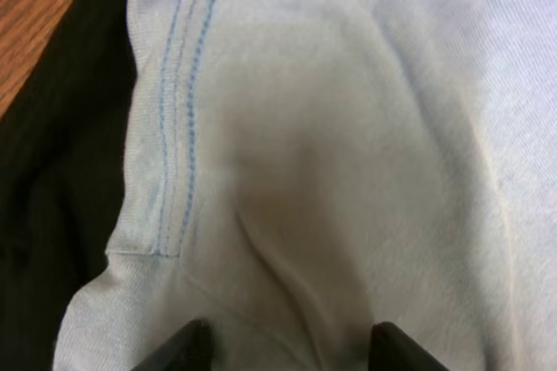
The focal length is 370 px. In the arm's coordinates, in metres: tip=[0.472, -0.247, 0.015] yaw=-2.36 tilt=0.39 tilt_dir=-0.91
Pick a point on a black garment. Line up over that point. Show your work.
Black garment: pixel (24, 234)
Spot straight below the gripper: (288, 334)
Error right in the image ≈ -0.074 m
Error up in the image ≈ 0.025 m
Image right, in the arm's axes = (cos(yaw), sin(yaw)) = (cos(-2.36), sin(-2.36)) = (-0.710, -0.704)
Image up, in the arm's axes = (-sin(yaw), cos(yaw)) = (0.704, -0.710)
Move = error right × image right + error up × image up = -0.074 × (-0.710, -0.704) + 0.025 × (0.704, -0.710) = (0.070, 0.034) m
Target = tip + move = (0.472, -0.247) + (0.070, 0.034) = (0.542, -0.213) m
Length of the move = √(0.070² + 0.034²) = 0.078 m
Lined up to begin with (within 0.02 m)? 0.078 ≥ 0.02, so no
